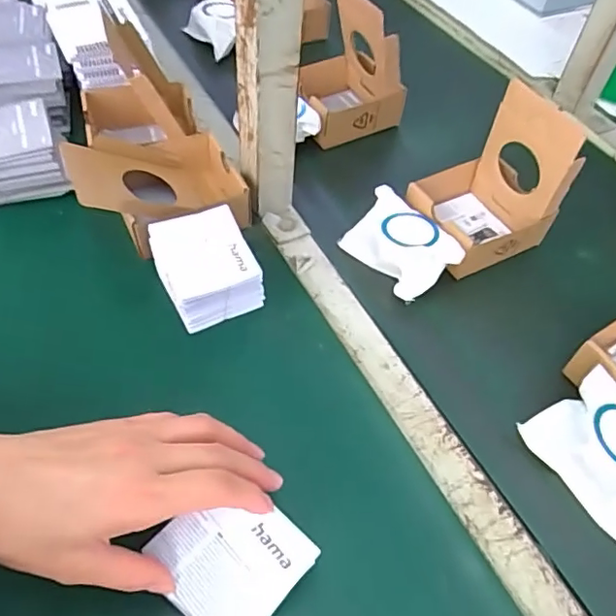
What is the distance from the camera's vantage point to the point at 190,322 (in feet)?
1.533

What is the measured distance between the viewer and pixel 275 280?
20.35 inches

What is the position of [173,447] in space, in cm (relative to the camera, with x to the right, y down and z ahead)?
(-7.4, 7.7, 30.6)

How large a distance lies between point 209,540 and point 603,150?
0.640 metres

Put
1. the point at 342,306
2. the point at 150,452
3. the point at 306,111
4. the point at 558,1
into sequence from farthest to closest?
1. the point at 558,1
2. the point at 306,111
3. the point at 342,306
4. the point at 150,452

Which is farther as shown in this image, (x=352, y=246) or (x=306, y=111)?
(x=306, y=111)

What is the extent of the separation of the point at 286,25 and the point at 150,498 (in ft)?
1.131

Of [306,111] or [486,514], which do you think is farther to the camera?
[306,111]

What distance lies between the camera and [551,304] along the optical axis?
0.528m

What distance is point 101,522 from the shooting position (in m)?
0.269

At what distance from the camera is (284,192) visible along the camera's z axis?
0.547m

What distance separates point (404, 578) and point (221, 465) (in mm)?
177

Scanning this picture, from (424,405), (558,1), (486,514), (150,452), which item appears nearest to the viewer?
(150,452)

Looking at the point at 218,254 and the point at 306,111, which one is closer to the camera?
the point at 218,254

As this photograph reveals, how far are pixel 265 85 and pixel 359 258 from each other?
185mm

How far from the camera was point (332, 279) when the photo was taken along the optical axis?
52.2 centimetres

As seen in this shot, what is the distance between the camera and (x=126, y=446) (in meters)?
0.294

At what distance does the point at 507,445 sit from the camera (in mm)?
452

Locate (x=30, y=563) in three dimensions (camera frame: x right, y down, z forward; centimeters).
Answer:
(-13.4, 12.3, 27.0)

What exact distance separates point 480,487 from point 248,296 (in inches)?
9.40

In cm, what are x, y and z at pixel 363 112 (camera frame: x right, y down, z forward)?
(6.4, -22.6, 63.5)

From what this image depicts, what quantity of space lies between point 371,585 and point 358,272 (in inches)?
10.86

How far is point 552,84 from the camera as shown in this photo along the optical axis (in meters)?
0.731
